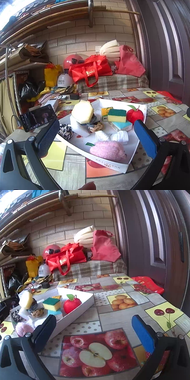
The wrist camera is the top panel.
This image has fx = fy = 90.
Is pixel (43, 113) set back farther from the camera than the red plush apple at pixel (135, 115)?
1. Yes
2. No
1

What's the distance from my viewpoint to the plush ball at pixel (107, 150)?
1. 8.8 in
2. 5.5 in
2

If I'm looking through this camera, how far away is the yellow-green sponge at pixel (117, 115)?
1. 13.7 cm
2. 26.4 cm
2

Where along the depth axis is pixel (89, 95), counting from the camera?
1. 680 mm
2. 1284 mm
1

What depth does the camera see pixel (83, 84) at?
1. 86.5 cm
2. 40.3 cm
1

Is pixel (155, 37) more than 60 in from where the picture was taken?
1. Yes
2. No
2

